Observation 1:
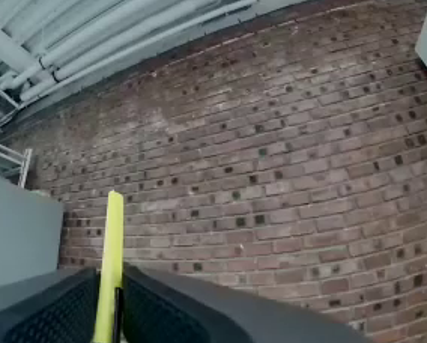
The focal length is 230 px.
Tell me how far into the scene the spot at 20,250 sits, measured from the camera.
0.80 m.

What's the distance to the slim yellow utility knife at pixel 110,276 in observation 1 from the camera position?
0.10 m.

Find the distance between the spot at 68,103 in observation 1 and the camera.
1.61 m.

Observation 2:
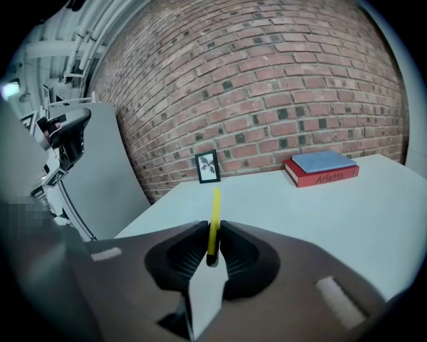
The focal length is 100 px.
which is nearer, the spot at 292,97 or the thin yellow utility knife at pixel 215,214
The thin yellow utility knife at pixel 215,214.

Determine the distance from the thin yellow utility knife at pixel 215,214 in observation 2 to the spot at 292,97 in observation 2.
0.49 m.

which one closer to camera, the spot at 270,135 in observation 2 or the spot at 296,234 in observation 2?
The spot at 296,234 in observation 2.

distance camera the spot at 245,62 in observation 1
1.33 m.

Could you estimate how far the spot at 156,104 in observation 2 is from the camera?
0.47 m.

